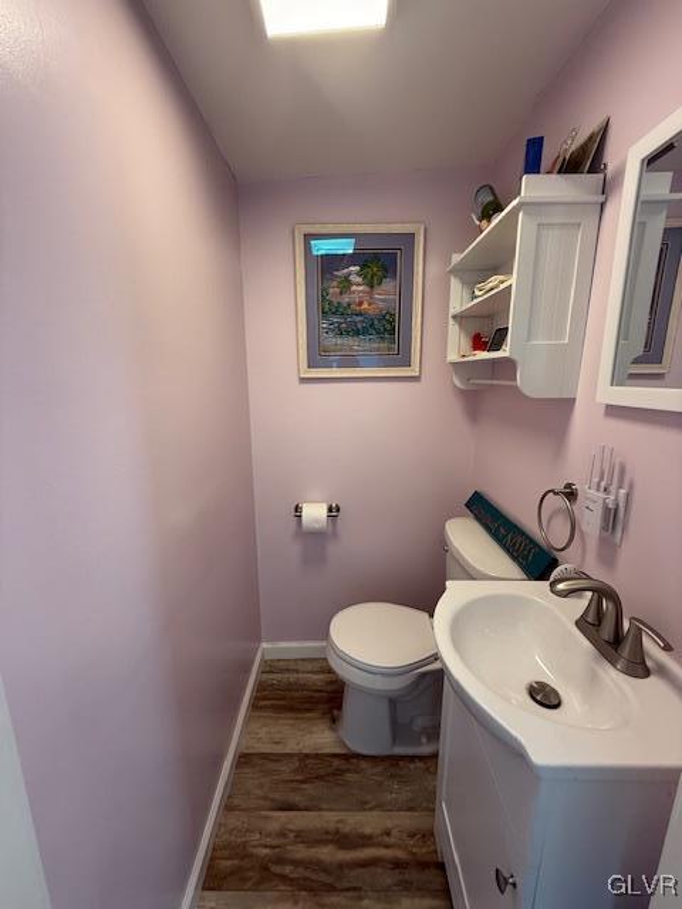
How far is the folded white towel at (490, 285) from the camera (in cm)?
116.5
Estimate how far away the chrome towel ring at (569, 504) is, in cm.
98.7
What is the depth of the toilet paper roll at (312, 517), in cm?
171.8
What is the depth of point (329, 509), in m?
1.76
